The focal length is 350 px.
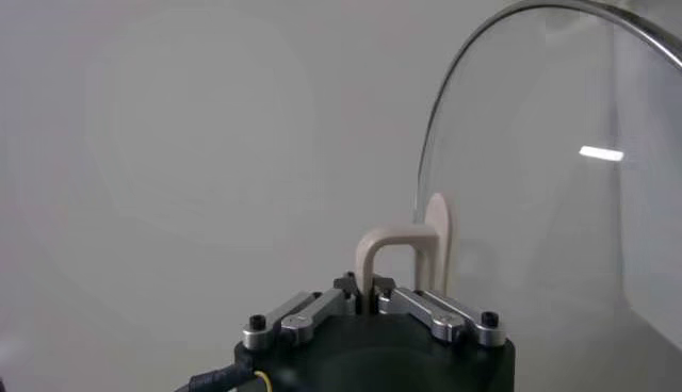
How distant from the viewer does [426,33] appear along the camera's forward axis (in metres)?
0.543

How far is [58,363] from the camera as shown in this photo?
798mm

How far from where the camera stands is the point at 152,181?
2.227ft

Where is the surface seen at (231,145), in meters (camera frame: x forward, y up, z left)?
(0.640, 0.099, 0.206)

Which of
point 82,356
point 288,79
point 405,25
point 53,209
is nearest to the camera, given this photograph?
point 405,25

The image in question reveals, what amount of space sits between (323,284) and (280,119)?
1.008 feet

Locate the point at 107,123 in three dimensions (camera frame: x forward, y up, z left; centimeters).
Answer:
(67.3, 14.8, 46.1)

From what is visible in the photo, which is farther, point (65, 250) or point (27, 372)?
point (27, 372)

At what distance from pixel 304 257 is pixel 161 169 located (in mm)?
324

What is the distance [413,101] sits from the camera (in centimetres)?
56.5

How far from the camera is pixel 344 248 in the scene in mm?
628

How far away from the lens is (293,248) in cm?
64.6

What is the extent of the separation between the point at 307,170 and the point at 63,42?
1.746 ft

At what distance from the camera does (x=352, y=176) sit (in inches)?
23.76

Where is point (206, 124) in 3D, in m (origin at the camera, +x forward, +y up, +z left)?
(0.641, 0.138, 0.254)

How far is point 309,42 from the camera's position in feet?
1.895

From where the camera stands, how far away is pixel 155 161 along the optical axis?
2.201 ft

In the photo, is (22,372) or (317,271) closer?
(317,271)

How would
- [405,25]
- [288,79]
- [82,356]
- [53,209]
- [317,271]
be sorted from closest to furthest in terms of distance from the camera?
1. [405,25]
2. [288,79]
3. [317,271]
4. [53,209]
5. [82,356]

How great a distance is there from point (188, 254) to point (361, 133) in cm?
41.8

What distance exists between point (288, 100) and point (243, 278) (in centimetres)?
34.5

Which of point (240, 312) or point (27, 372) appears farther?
point (27, 372)

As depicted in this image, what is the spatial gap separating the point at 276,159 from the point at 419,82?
0.900 ft
